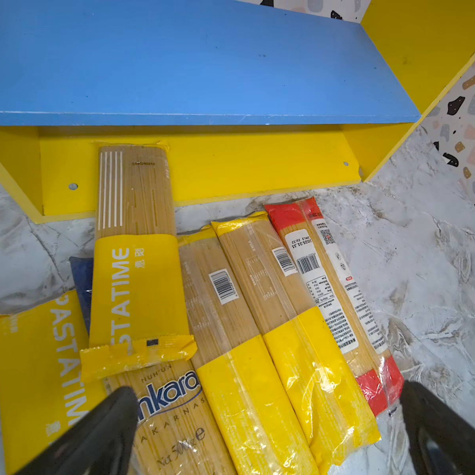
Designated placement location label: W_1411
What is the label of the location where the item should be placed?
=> W_1411
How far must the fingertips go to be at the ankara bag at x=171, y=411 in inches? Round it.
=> 8 inches
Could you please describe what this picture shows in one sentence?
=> Several packages of long, thin pasta lie on a marble-patterned surface, with one leaning against a blue and yellow shelf-like structure, while dark gripper tips appear at the lower edges.
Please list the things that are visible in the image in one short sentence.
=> Packages of pasta, a blue and yellow shelf-like structure, a marble-patterned surface and dark gripper tips are visible.
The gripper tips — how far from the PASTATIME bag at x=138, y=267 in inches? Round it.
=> 9 inches
